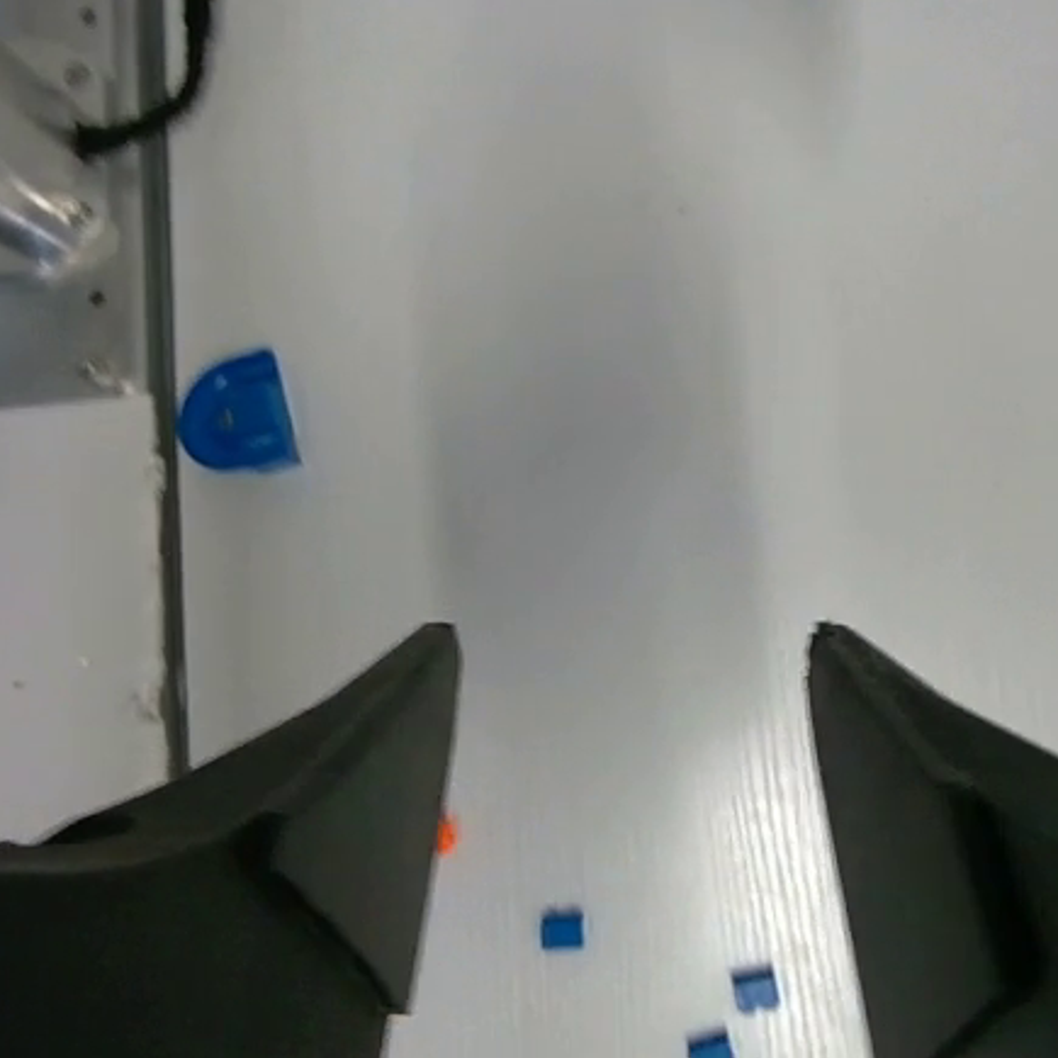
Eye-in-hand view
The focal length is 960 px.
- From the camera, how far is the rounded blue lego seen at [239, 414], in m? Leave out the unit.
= 0.365
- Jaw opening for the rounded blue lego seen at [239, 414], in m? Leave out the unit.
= 0.043
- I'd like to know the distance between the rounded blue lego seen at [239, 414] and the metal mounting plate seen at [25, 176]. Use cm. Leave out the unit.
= 11.4
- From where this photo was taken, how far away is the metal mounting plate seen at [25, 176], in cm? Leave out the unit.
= 34.7
